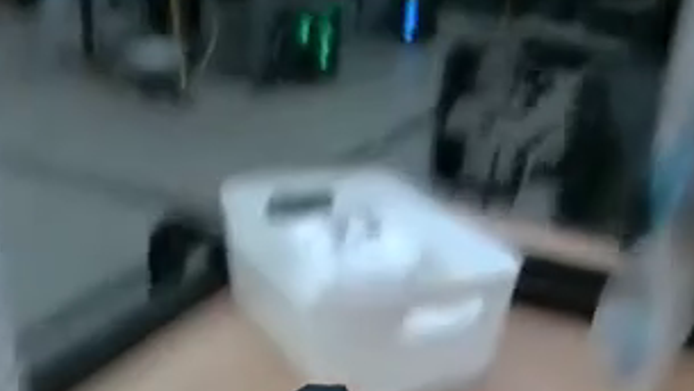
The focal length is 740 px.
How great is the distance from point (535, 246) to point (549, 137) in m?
0.446

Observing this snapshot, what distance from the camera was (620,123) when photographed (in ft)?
0.713

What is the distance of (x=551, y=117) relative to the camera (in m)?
0.249

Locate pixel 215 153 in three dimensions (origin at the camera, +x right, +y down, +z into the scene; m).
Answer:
(-0.585, -0.182, 3.587)

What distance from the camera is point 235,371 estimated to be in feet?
1.551

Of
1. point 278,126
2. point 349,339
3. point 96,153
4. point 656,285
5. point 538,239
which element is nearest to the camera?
point 656,285

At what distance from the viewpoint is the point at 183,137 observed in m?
3.776

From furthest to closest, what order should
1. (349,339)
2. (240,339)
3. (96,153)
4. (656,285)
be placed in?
(96,153)
(240,339)
(349,339)
(656,285)

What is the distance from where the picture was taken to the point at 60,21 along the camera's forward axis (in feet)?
18.410

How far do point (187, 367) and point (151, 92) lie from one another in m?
4.219

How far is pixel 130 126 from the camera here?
391.1 centimetres

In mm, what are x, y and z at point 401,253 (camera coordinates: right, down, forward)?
(38, 39, 495)

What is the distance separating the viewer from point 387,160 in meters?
3.645

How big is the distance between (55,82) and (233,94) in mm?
944

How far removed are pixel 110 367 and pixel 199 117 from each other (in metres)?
3.742

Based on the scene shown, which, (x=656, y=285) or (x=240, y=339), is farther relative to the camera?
(x=240, y=339)

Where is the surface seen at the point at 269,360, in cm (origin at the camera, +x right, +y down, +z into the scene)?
(-4.8, 10.7, 48.5)

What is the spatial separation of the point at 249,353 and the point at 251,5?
14.647 feet

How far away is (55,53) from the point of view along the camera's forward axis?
16.950ft

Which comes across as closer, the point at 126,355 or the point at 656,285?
the point at 656,285

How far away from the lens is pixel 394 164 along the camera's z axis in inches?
142.35

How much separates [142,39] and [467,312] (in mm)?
4539

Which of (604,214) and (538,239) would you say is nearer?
(604,214)
